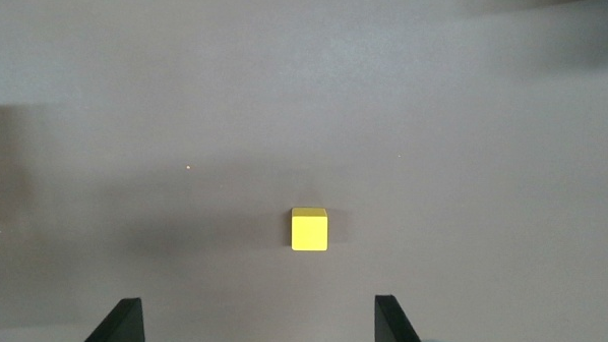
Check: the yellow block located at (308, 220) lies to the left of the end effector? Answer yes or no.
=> No.
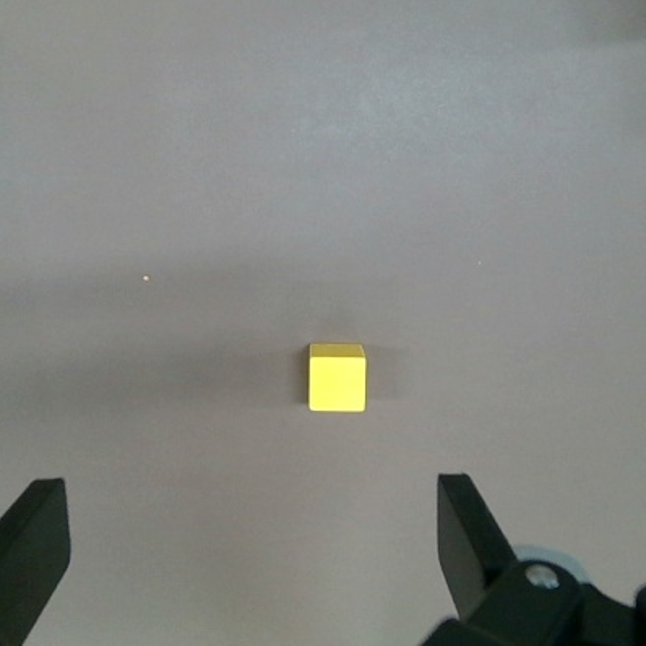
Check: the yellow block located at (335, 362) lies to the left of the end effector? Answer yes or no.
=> No.
